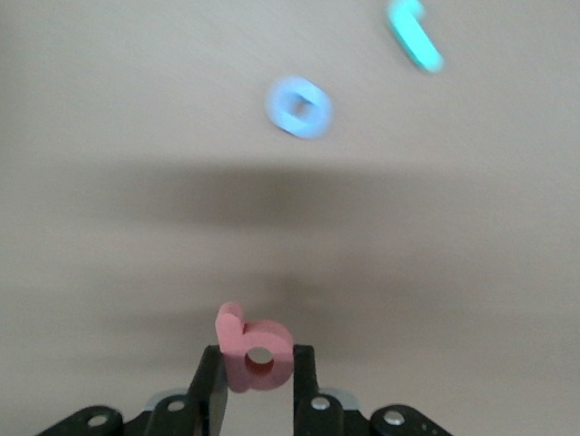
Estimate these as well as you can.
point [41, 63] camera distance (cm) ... 19.5
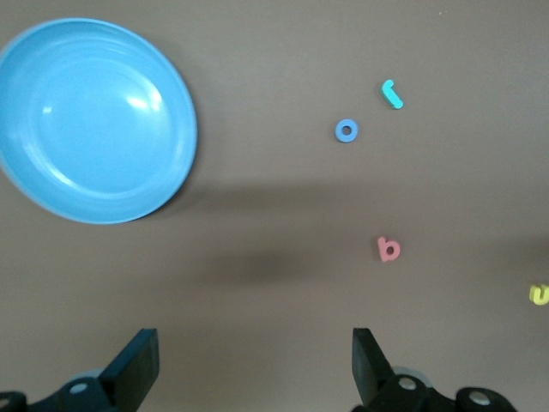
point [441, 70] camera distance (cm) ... 36.6
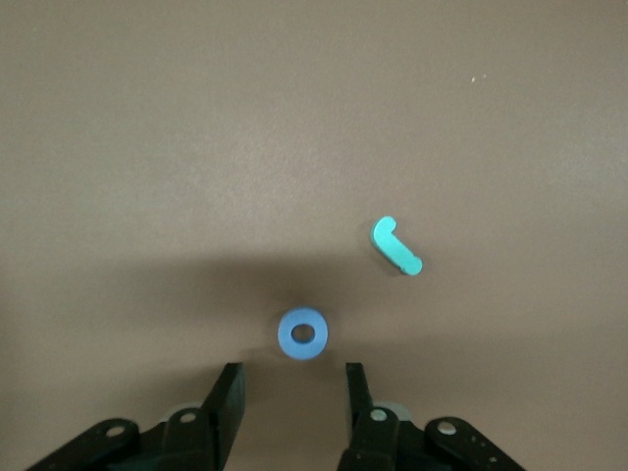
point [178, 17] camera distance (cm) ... 17.8
